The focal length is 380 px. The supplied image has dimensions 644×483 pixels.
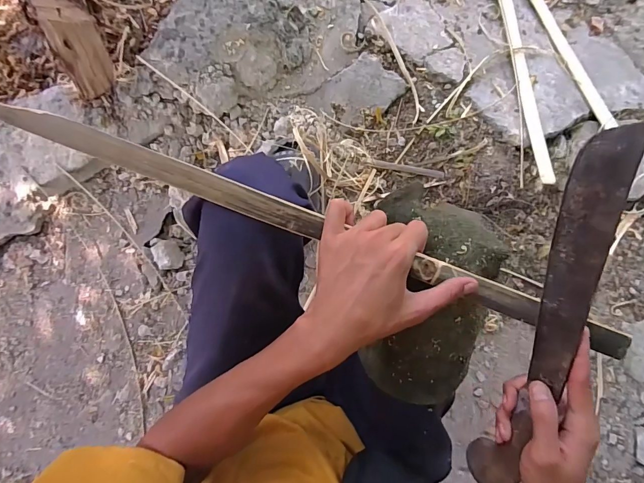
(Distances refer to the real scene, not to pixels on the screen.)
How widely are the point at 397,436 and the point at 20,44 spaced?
1.42 metres

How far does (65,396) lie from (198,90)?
873 millimetres

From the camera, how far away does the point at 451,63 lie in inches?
35.09

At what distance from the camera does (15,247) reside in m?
1.05

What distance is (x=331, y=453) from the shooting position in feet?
1.59

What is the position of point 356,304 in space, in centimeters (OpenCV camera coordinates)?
(3.0, 5.4, 32.1)

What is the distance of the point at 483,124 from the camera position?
0.87m

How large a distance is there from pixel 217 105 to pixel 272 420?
69.5 cm

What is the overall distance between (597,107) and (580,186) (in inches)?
31.42

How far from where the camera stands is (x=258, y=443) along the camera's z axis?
487 mm

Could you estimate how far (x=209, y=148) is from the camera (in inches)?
37.73

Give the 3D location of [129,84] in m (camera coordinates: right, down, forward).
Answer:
(-0.429, -0.353, 0.880)

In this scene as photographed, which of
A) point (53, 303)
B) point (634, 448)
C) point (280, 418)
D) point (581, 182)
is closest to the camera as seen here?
point (581, 182)

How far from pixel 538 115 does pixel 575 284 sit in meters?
0.71

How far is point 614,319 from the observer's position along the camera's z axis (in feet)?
2.86

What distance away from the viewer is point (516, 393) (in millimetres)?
379

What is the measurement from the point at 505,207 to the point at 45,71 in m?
1.25

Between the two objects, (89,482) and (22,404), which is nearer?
(89,482)

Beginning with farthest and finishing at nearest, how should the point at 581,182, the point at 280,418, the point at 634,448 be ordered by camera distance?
the point at 634,448
the point at 280,418
the point at 581,182

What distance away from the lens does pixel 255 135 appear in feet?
3.09

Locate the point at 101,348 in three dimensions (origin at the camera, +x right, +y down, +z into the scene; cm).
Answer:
(-57.0, 27.7, 102.1)

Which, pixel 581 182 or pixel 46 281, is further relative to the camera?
pixel 46 281

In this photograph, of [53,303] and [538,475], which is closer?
[538,475]
